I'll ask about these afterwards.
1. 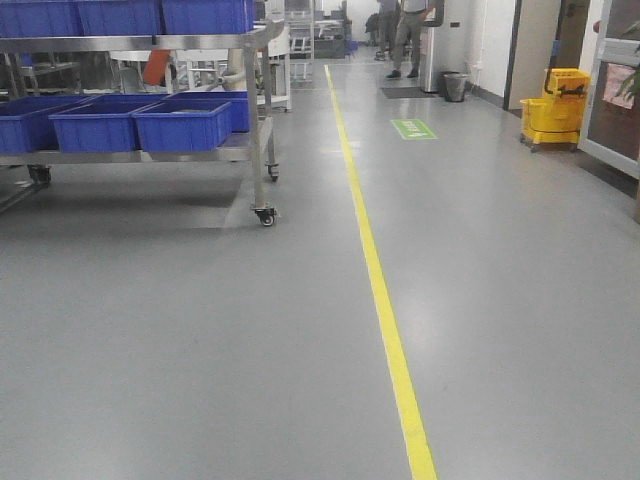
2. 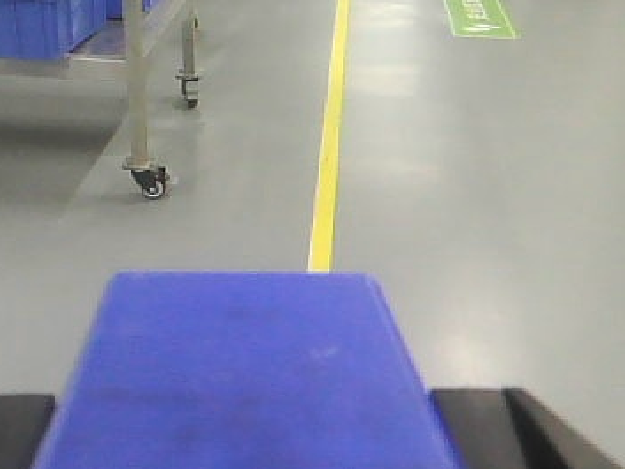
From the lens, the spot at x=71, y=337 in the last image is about 1.8 m away.
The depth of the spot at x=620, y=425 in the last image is 1.6 m.
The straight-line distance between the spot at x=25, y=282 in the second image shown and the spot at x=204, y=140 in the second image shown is 0.9 m.
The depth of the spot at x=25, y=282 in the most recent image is 1.9 m.
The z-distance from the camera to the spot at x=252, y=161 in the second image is 2.5 m.
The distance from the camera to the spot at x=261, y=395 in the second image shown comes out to 0.1 m.
